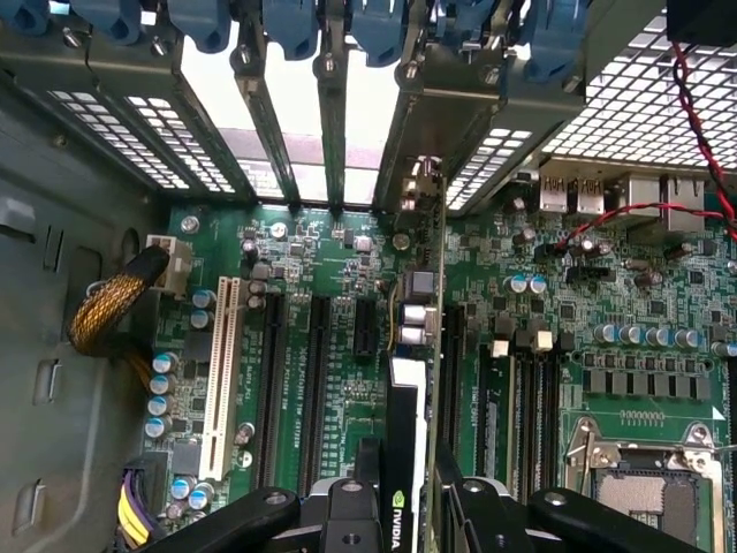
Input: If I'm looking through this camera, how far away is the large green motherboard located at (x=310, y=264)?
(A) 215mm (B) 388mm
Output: A
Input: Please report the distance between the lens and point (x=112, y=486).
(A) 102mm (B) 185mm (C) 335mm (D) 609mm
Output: B
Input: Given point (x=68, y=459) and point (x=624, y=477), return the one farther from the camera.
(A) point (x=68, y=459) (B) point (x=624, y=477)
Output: B
